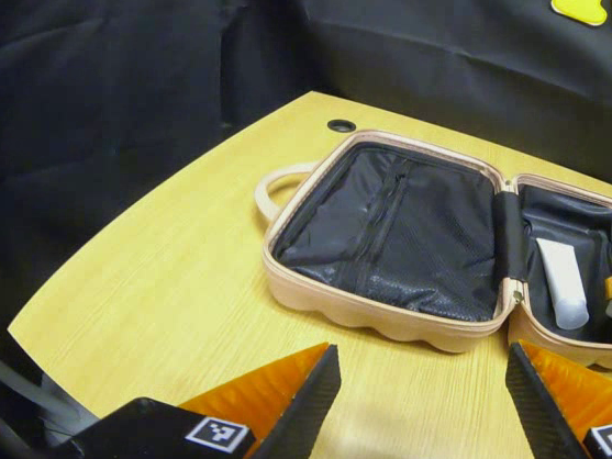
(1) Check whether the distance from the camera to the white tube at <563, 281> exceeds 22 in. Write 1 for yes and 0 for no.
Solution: 0
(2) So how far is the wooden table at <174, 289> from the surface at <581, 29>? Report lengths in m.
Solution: 0.770 m.
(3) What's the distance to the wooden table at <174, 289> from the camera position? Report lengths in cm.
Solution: 33.0 cm.
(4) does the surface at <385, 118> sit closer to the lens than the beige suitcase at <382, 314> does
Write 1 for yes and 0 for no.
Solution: 0
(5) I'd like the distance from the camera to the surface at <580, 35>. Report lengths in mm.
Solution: 396 mm.
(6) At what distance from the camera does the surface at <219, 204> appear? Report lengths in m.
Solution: 0.427 m.
